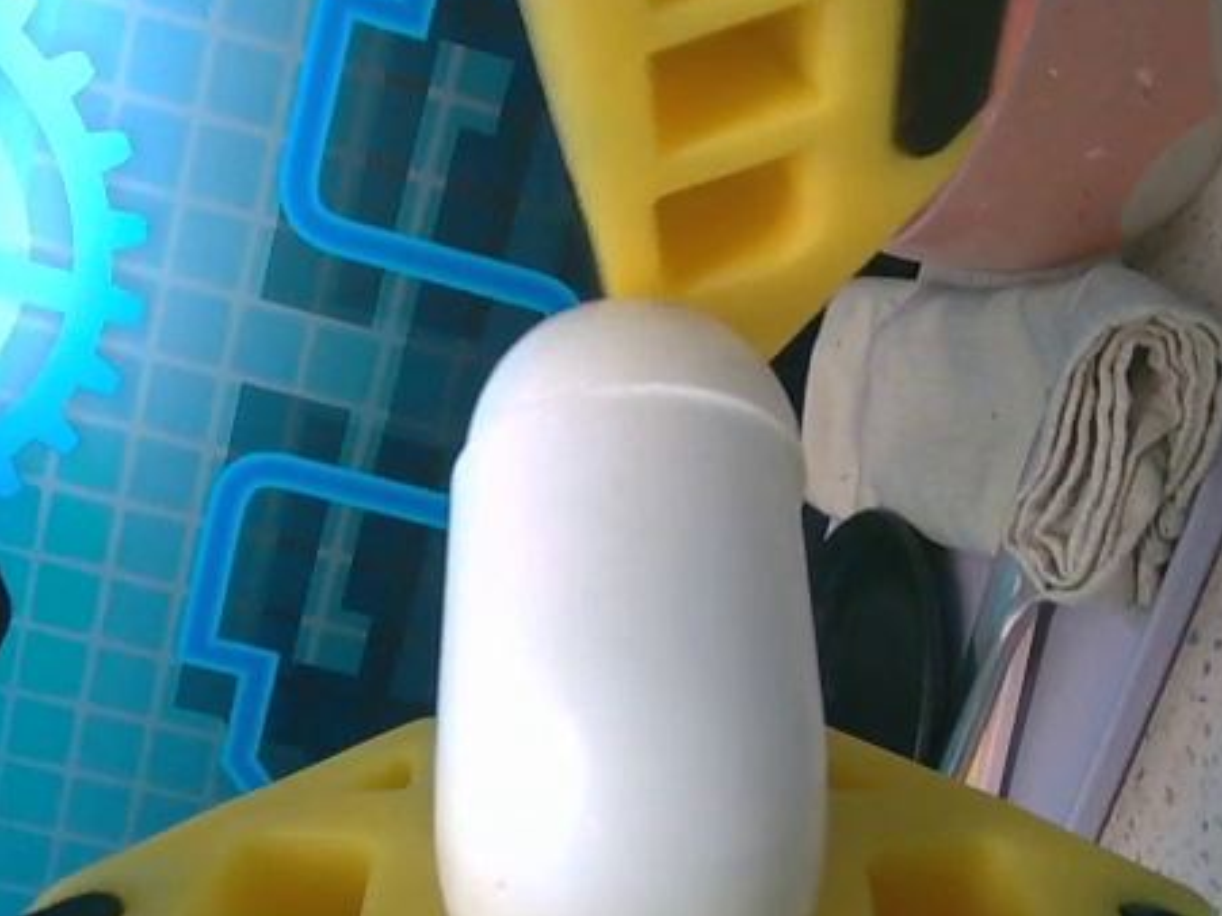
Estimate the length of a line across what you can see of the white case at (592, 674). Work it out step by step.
Real span ≈ 2.3 cm
Edges: (440, 674), (819, 674)
Span in pixels = 819 − 440 = 379 px
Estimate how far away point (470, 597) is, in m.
0.062
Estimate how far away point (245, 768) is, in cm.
54.2
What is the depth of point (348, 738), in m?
0.540
